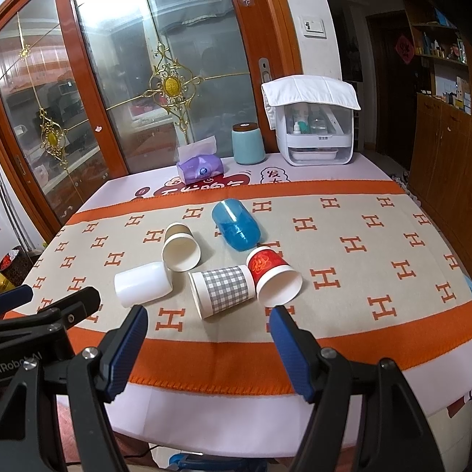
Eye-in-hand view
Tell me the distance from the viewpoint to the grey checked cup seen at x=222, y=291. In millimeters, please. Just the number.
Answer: 300
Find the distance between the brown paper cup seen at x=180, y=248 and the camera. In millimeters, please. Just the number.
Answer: 405
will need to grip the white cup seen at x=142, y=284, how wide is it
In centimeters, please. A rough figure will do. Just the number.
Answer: 6
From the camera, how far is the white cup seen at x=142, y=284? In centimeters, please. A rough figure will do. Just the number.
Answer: 35
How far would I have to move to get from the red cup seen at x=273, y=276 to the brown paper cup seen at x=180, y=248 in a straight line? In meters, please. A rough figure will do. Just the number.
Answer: 0.19
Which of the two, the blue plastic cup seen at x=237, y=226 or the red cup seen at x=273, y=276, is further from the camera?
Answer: blue plastic cup
